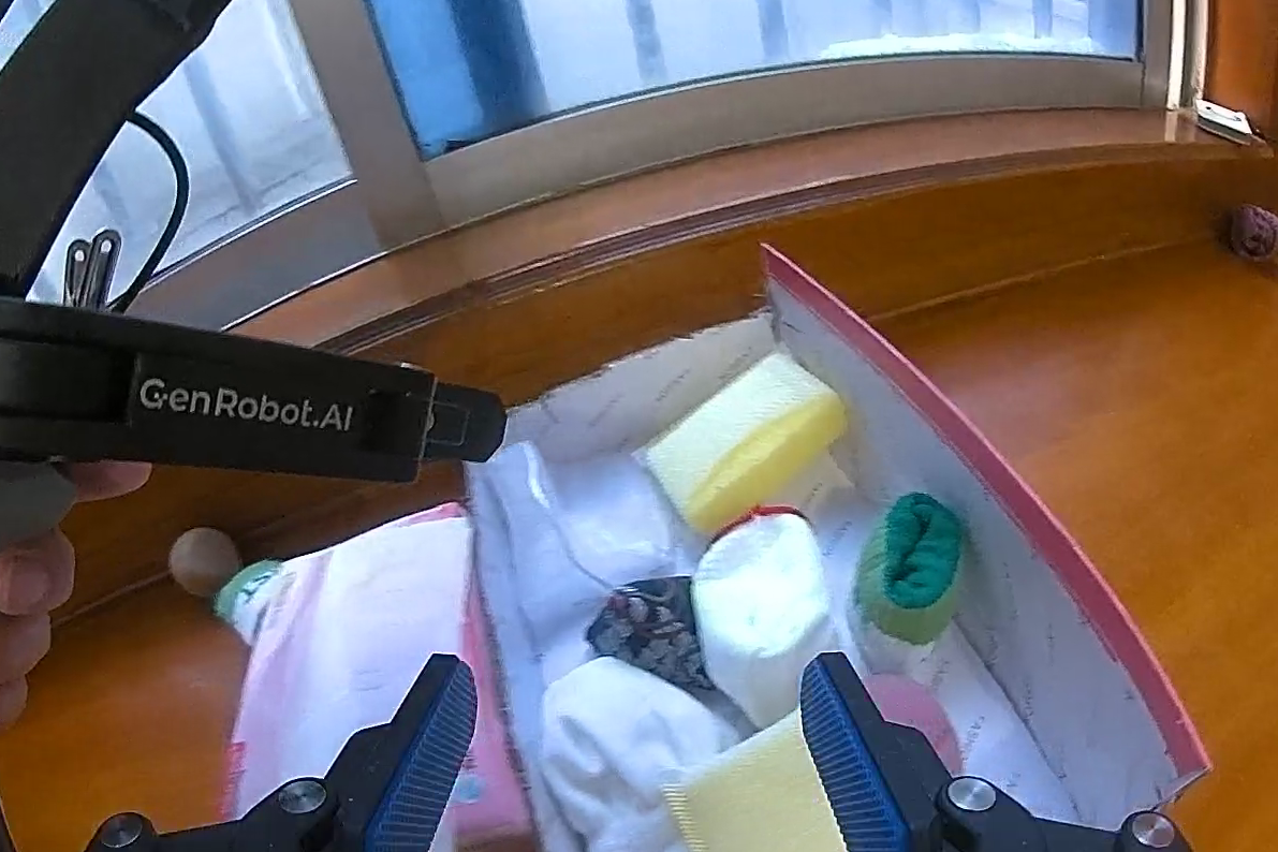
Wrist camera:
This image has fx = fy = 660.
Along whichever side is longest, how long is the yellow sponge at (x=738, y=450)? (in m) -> 0.085
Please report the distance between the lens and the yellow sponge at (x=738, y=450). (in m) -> 0.282
